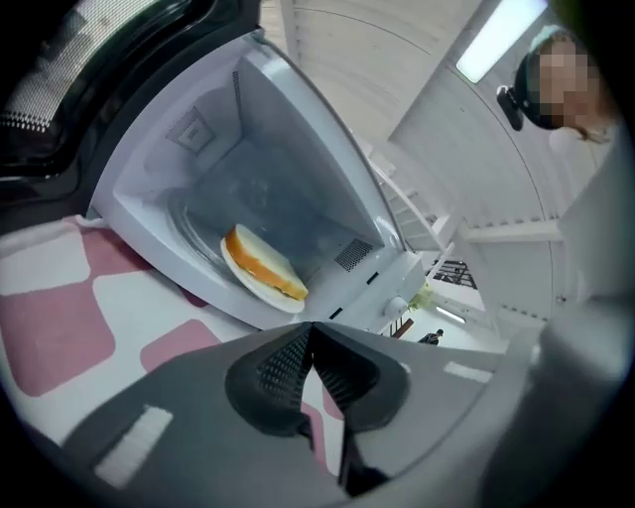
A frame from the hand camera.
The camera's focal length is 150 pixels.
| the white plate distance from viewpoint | 15.6 cm |
